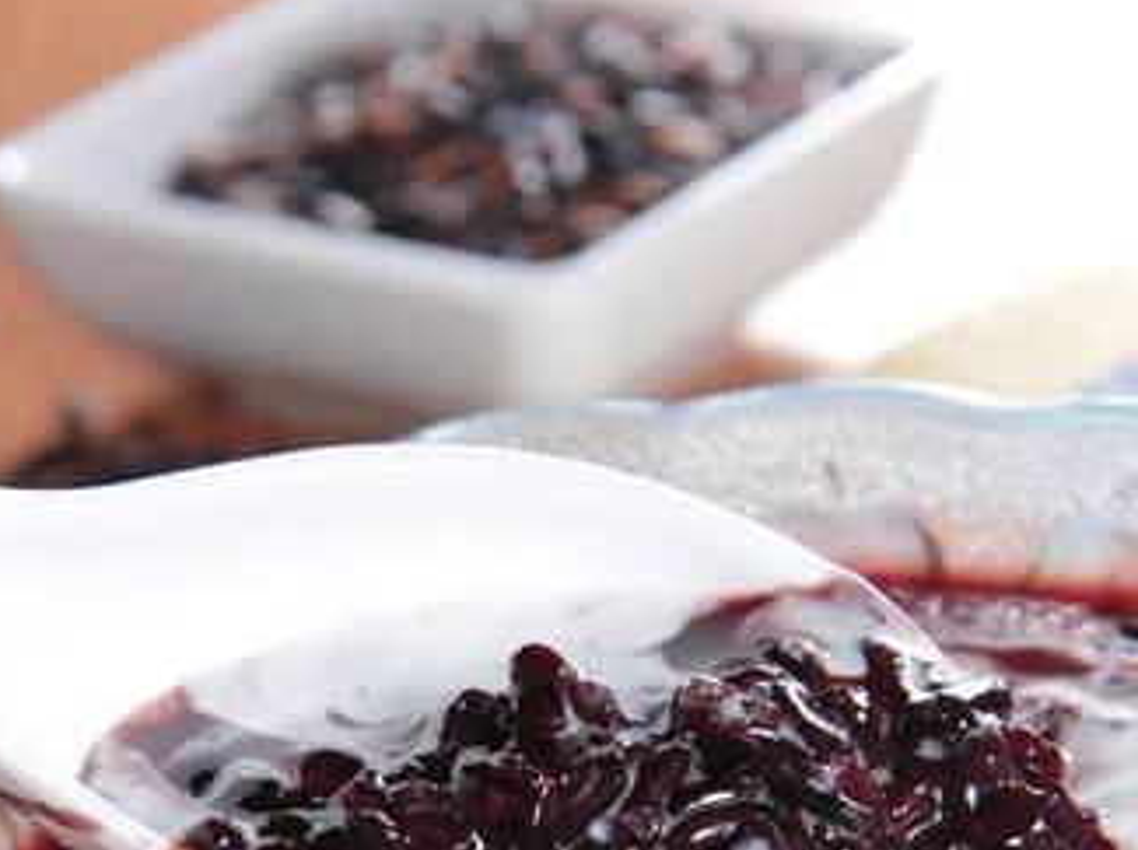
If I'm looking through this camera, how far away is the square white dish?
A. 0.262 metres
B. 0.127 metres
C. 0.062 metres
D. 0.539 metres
D.
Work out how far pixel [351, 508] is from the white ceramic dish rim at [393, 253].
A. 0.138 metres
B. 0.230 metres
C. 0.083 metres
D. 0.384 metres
A.
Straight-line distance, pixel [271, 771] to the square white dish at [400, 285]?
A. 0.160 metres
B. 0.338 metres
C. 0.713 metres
A.
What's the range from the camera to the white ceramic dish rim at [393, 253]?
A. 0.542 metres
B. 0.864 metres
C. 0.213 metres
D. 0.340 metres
A.
